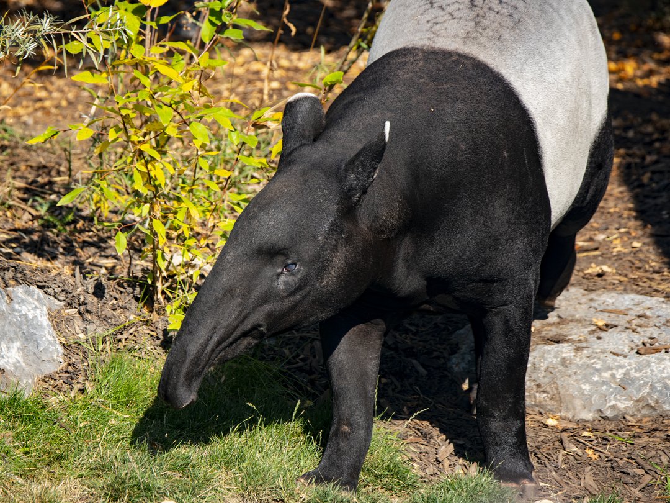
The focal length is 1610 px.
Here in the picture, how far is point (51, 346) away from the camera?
8.45m

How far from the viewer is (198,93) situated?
8.64 meters

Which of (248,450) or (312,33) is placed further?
(312,33)

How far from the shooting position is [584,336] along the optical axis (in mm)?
9953

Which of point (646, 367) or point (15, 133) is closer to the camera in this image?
point (646, 367)

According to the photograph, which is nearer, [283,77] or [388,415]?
[388,415]

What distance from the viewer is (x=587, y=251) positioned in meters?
12.9

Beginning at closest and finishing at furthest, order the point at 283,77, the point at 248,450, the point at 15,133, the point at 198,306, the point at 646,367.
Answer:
the point at 198,306
the point at 248,450
the point at 646,367
the point at 15,133
the point at 283,77

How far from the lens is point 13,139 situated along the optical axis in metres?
12.8

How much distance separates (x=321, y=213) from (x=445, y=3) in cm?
245

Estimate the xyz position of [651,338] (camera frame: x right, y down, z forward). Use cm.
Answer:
(188, 52, 957)

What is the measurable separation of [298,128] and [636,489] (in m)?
2.53

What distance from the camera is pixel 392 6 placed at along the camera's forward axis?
29.3ft

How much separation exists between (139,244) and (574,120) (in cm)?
344

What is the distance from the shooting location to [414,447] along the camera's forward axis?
837cm

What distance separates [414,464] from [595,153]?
2.31m

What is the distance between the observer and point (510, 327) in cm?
736

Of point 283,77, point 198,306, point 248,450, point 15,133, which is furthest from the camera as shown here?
point 283,77

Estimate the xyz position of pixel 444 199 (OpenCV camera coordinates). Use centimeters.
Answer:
(46, -22, 676)

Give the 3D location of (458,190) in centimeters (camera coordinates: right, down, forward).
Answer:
(52, -26, 680)

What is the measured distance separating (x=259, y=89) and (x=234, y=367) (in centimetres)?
780

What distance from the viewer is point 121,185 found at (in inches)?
416

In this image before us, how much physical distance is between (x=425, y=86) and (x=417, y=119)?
13.4 inches
